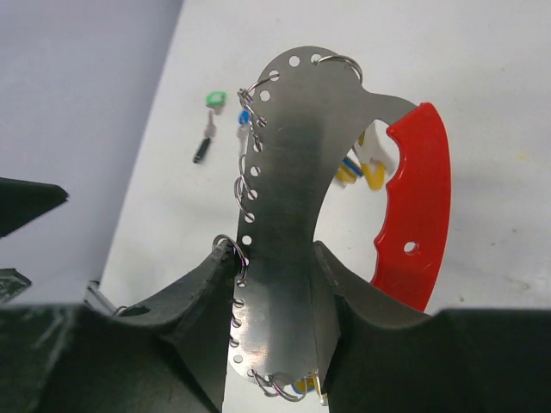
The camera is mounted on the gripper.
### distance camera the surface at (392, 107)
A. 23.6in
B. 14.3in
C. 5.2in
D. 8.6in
C

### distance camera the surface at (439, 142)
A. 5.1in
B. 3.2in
A

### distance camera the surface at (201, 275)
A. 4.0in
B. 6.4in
A

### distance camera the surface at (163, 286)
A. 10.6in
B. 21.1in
B

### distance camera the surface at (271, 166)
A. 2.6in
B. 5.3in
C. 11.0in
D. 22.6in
B

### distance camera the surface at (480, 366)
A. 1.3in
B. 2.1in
A

